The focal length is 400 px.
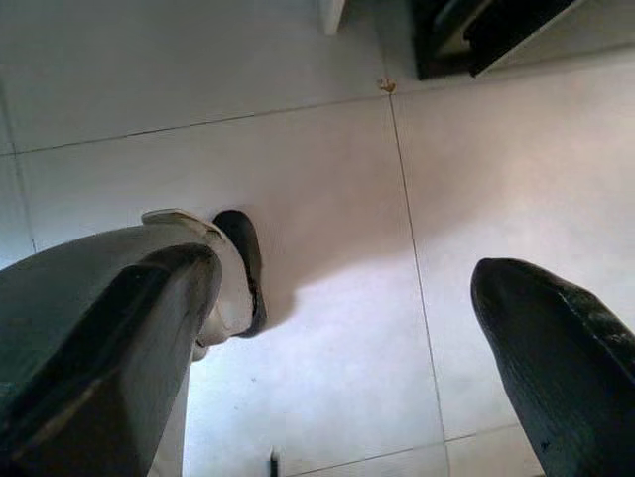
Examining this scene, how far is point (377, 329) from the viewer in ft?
2.073

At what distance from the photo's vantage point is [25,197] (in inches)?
22.74

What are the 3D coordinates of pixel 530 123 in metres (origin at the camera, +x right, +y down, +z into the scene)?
(0.323, -0.166, 0.606)

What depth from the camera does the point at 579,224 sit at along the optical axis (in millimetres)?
627

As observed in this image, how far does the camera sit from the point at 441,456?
648 millimetres

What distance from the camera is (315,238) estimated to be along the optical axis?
611 millimetres

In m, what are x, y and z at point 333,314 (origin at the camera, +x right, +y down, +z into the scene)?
(0.026, 0.126, 0.626)

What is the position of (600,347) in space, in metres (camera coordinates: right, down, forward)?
(0.045, 0.018, 0.063)

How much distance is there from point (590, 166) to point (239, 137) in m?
0.539

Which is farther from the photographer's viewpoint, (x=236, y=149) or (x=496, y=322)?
(x=236, y=149)

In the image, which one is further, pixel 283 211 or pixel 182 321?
pixel 283 211

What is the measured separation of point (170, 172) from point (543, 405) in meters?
0.582

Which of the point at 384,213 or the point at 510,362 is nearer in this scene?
the point at 510,362

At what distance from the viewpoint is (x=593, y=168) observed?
0.619m

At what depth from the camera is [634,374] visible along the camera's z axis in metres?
0.059

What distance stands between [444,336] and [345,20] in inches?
19.71

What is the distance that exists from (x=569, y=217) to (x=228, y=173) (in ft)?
1.734

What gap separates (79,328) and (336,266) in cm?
56.2

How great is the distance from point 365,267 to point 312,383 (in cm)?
20.1

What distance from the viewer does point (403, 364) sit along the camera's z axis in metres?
0.638

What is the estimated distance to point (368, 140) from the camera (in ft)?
1.958
